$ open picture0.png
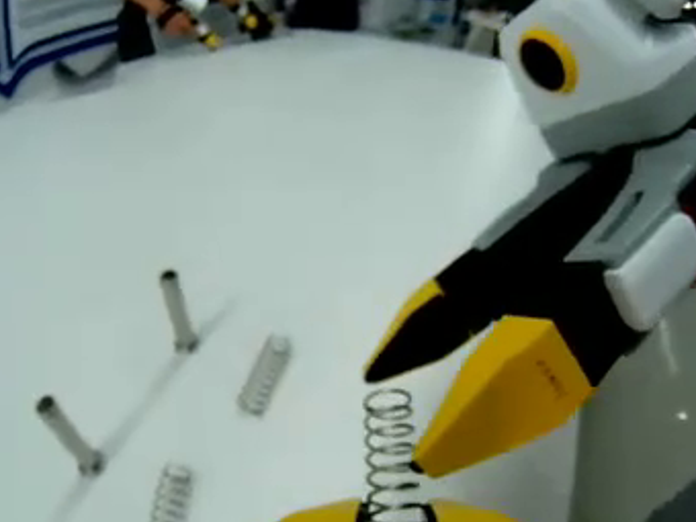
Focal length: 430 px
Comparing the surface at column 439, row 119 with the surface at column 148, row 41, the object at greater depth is the surface at column 148, row 41.
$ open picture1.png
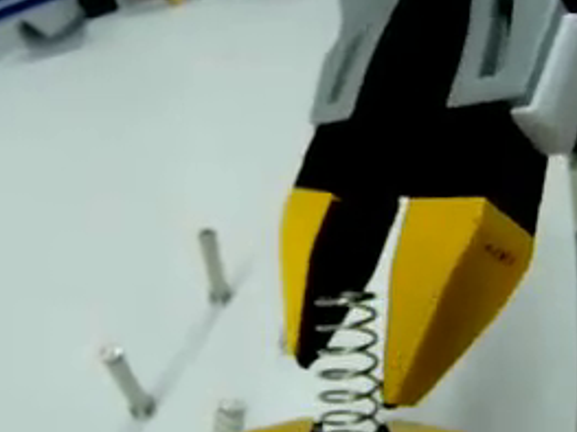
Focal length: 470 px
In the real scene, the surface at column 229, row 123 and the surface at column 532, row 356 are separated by forty-two centimetres, point to point.
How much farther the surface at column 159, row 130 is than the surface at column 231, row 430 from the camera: thirty-one centimetres.
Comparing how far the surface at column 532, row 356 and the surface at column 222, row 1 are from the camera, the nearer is the surface at column 532, row 356.
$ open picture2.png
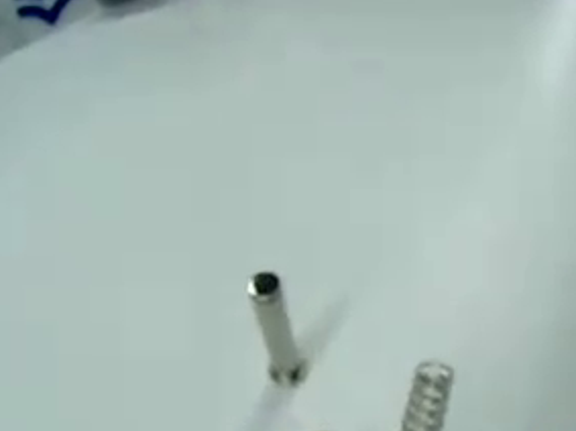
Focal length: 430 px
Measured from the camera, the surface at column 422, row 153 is twenty-nine centimetres away.
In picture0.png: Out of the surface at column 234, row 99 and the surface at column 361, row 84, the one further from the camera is the surface at column 361, row 84.
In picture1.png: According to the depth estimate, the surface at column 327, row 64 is fifteen centimetres from the camera.
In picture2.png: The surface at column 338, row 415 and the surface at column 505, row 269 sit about twelve centimetres from each other.
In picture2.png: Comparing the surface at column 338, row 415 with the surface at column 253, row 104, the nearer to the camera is the surface at column 338, row 415.
